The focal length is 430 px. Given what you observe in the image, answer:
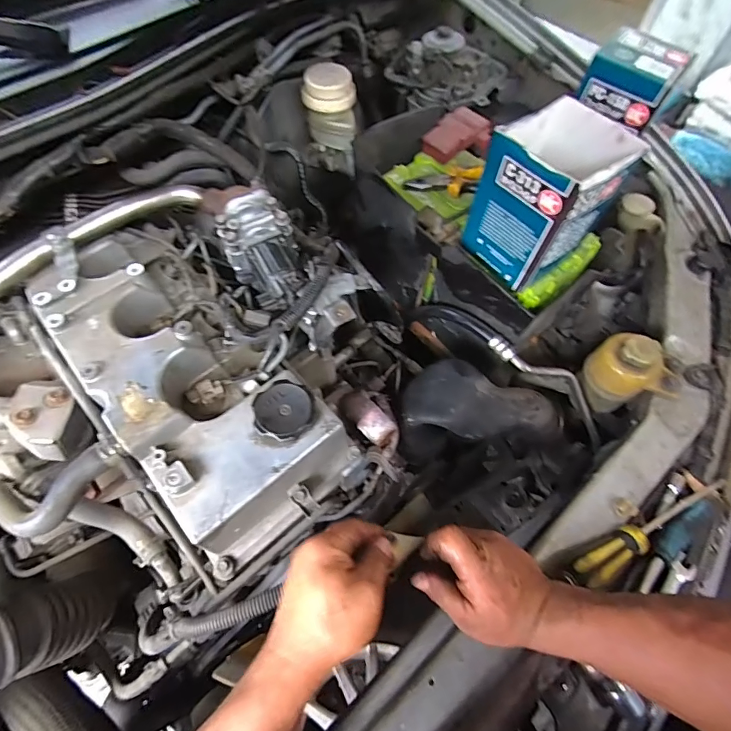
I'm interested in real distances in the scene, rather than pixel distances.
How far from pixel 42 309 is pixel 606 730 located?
709 millimetres

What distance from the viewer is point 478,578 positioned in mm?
371

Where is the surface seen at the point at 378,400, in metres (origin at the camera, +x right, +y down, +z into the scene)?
(0.018, 0.047, 0.578)

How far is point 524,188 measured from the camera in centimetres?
44.3

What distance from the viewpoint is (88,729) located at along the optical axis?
1.462 ft

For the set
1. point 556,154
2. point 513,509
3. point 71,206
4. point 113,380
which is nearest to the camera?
point 113,380

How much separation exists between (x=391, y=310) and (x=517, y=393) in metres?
0.209

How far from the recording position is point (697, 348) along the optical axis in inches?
22.22

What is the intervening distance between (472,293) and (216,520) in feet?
1.352

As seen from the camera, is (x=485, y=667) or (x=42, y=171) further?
(x=42, y=171)

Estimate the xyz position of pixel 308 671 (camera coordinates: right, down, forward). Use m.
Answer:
(-0.039, 0.211, 0.296)

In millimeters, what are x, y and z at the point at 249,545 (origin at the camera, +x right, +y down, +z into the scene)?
(-126, 196, 467)

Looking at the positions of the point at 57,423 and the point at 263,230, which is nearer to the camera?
the point at 57,423

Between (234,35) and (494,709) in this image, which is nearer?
(494,709)

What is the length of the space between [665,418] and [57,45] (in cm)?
85.9

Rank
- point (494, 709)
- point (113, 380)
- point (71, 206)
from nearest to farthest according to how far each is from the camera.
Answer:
1. point (494, 709)
2. point (113, 380)
3. point (71, 206)

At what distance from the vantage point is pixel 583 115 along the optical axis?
1.500 feet

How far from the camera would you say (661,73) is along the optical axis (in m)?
0.494

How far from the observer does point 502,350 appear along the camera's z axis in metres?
0.572

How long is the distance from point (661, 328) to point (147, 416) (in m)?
0.637

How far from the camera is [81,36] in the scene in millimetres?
534

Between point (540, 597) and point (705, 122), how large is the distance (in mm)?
2676

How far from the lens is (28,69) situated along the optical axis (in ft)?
1.677
